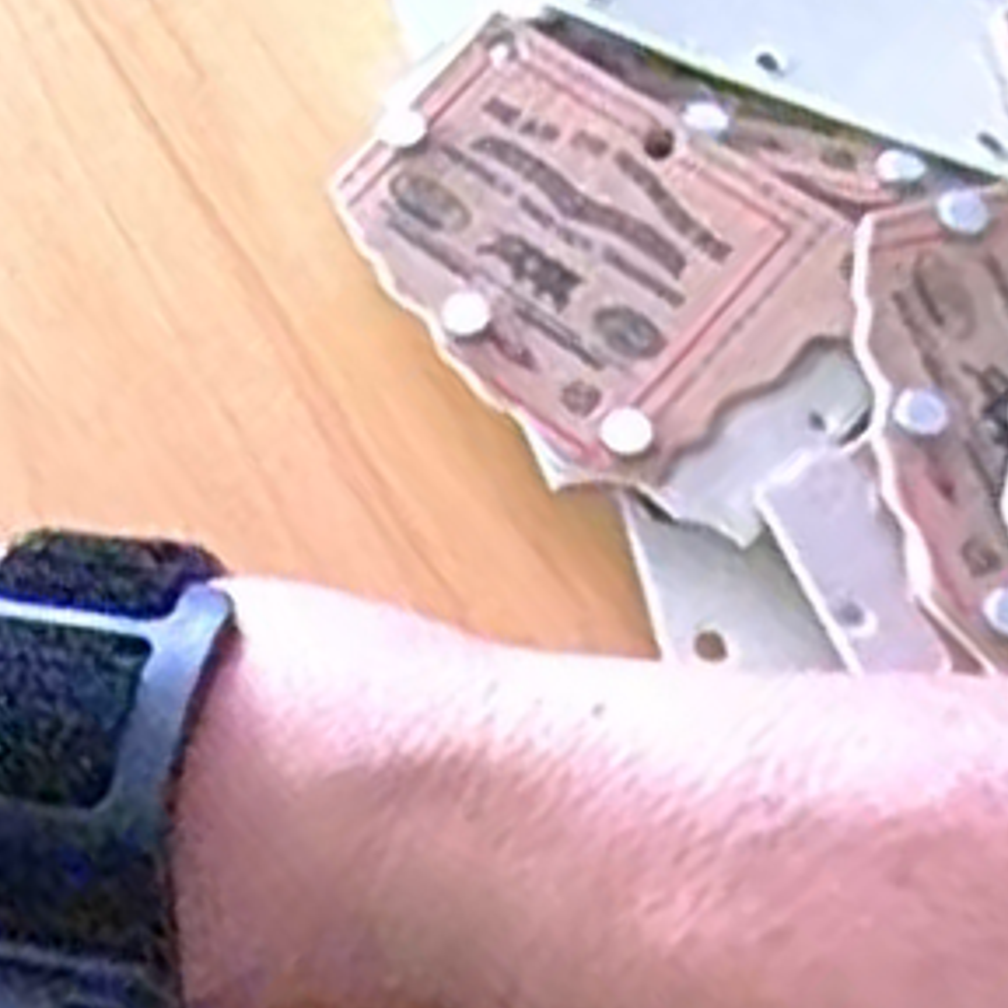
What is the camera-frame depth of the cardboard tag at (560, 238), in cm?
32.9
